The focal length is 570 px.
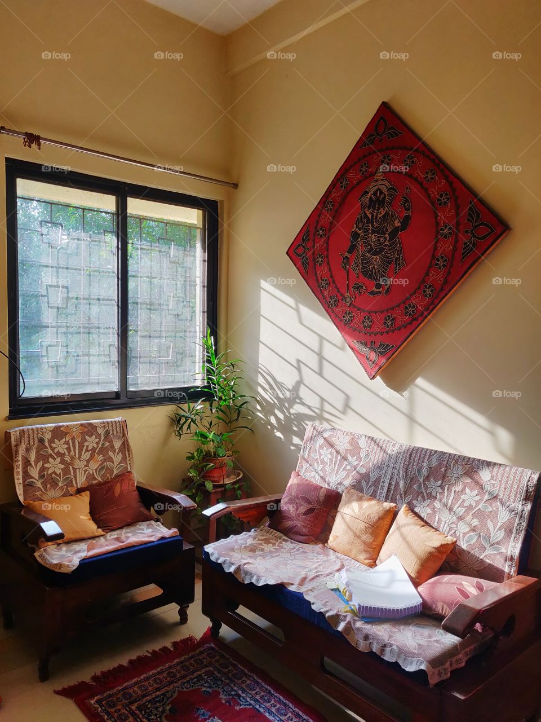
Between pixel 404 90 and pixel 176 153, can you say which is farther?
pixel 176 153

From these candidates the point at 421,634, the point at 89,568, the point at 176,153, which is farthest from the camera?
the point at 176,153

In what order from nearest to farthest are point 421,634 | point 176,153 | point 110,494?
1. point 421,634
2. point 110,494
3. point 176,153

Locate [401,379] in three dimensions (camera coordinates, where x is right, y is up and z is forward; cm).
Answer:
(69, -10, 299)

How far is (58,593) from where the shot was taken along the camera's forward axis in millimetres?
2533

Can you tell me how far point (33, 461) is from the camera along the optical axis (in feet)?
9.97

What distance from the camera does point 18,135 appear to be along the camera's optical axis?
9.91 ft

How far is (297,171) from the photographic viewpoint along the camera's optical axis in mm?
3559

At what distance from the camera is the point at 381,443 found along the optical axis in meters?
2.92

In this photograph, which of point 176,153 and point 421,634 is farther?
point 176,153

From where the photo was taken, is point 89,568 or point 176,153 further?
point 176,153

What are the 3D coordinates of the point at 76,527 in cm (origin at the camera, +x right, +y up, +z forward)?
(-98, -85, 289)

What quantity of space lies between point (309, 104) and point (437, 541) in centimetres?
260

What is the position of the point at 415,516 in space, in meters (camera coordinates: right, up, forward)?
(0.66, -0.70, 2.57)

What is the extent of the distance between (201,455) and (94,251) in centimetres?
145

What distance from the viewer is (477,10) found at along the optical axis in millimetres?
2605

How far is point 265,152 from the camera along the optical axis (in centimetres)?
379

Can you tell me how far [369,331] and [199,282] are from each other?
145 cm

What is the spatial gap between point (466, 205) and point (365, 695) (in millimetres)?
2128

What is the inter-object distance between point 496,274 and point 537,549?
3.95ft

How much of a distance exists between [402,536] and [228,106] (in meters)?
3.13

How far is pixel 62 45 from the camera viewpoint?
3236mm

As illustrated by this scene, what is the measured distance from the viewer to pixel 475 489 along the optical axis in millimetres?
2455
